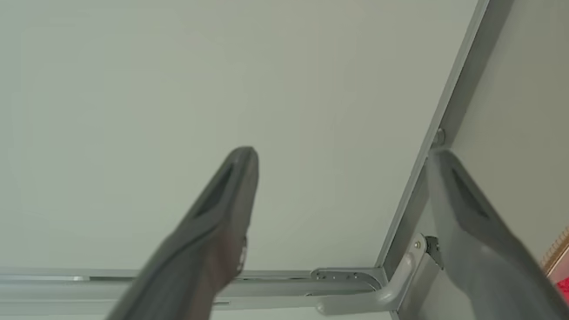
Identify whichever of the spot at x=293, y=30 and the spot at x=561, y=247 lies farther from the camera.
spot at x=293, y=30
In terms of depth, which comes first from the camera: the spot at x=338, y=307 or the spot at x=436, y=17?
spot at x=436, y=17
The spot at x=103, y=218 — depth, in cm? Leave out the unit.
87.6
